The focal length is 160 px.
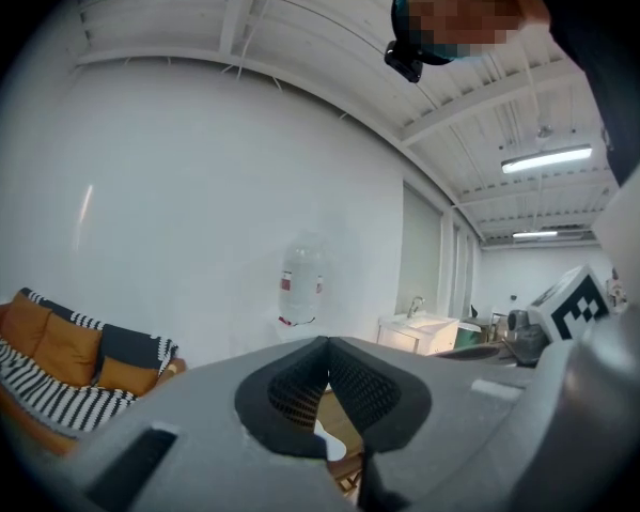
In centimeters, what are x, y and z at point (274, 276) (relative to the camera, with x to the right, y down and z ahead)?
(-30.0, 13.2, 103.0)

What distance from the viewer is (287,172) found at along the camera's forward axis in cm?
110.4

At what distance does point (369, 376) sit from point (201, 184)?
47.23 inches

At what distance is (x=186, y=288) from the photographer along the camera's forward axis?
2.575ft

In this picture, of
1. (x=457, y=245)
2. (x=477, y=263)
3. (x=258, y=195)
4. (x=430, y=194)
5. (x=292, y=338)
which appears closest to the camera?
(x=292, y=338)

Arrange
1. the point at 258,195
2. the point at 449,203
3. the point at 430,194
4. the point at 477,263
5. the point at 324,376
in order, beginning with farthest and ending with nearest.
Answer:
1. the point at 477,263
2. the point at 449,203
3. the point at 430,194
4. the point at 258,195
5. the point at 324,376

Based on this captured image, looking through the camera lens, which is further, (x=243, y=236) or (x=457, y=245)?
(x=457, y=245)

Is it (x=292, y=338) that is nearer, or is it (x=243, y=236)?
(x=292, y=338)

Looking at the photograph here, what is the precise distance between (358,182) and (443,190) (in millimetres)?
2033

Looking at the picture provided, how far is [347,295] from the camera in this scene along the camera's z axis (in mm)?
1290

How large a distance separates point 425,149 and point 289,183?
2.06 metres

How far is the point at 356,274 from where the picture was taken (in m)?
1.34

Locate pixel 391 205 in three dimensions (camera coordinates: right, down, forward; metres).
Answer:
(0.779, -0.554, 1.630)

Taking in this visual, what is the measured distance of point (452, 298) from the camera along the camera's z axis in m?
2.67

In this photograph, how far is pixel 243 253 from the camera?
950mm

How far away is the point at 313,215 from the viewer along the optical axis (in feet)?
3.88

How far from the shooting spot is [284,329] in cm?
82.2

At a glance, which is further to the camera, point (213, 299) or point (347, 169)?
point (347, 169)

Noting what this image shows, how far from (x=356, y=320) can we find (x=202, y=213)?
1.39 metres

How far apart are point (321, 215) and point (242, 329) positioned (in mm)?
970

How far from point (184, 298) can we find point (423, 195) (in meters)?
3.18

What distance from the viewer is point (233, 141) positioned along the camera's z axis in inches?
36.41

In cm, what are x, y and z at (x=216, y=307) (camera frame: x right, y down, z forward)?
(-62.6, 30.6, 85.9)
